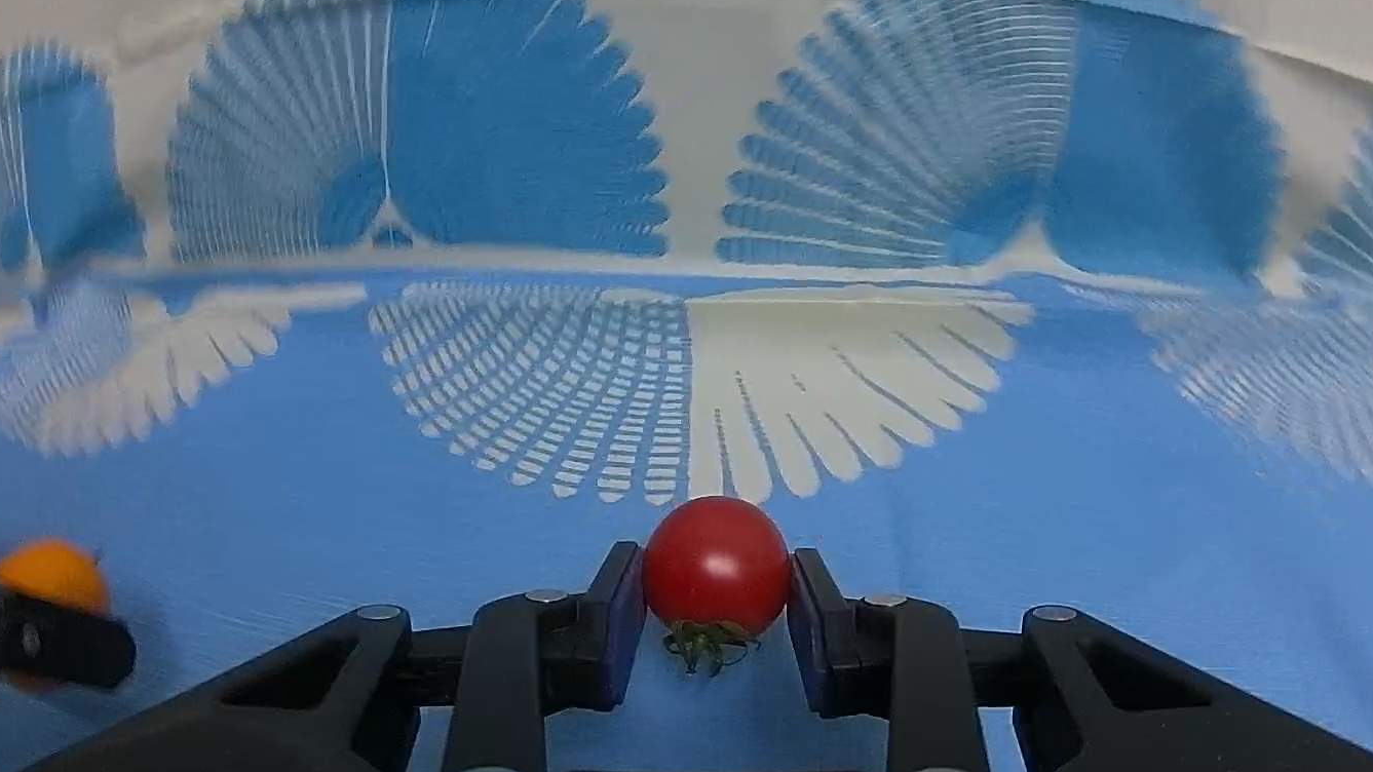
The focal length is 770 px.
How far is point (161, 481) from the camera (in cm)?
22.9
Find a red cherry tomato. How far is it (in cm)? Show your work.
Pixel: (718, 563)
Edge pixels: (664, 626), (771, 519)
Apparent span = √((771 − 664)² + (626 − 519)²) = 151 px
Physical span ≈ 2.8 cm
Depth = focal length × physical span ÷ apparent span = 770 × 2.8 ÷ 151 = 14.3 cm
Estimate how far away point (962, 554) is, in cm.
19.7
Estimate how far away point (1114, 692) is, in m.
0.076
